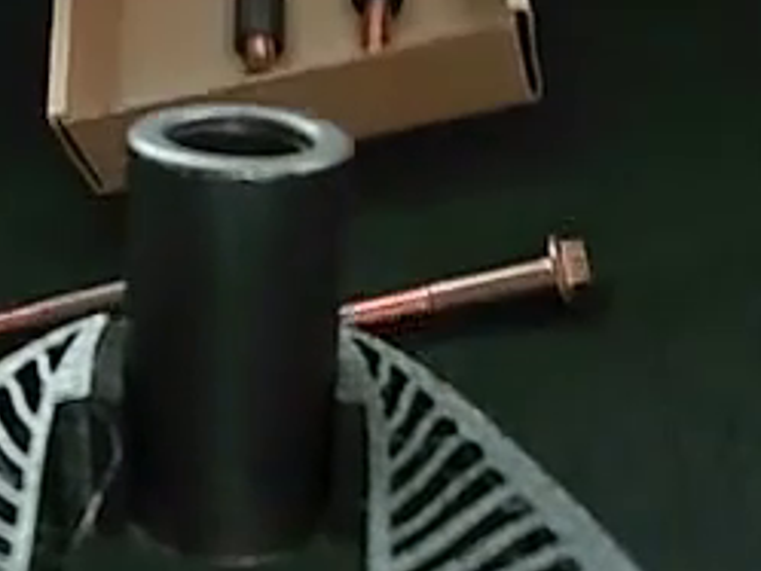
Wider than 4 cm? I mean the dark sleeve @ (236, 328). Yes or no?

no

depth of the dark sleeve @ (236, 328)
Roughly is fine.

5 in from the camera.

